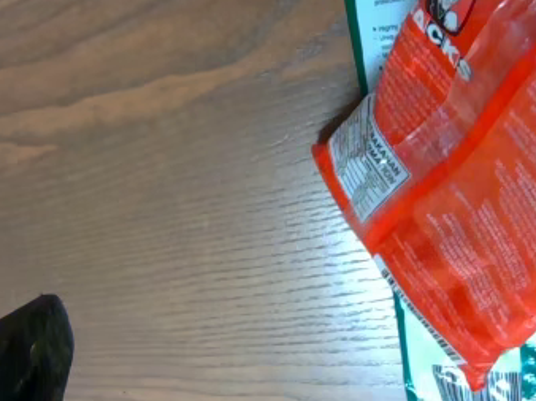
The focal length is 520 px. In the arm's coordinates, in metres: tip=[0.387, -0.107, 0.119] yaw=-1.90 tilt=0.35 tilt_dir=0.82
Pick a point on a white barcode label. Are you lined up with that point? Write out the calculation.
White barcode label: at (370, 168)
Spot straight below the gripper: (389, 194)
Offset right in the image ≈ -0.008 m
Offset up in the image ≈ 0.006 m
Image right, in the arm's axes = (cos(yaw), sin(yaw)) = (cos(-1.90), sin(-1.90)) = (-0.323, -0.946)
Image up, in the arm's axes = (-sin(yaw), cos(yaw)) = (0.946, -0.323)
Move = offset right × image right + offset up × image up = -0.008 × (-0.323, -0.946) + 0.006 × (0.946, -0.323) = (0.008, 0.006) m
New position = tip + move = (0.387, -0.107) + (0.008, 0.006) = (0.395, -0.101) m
Distance to move = √(0.008² + 0.006²) = 0.010 m
Lined up (within 0.02 m)? 0.010 < 0.02, so yes
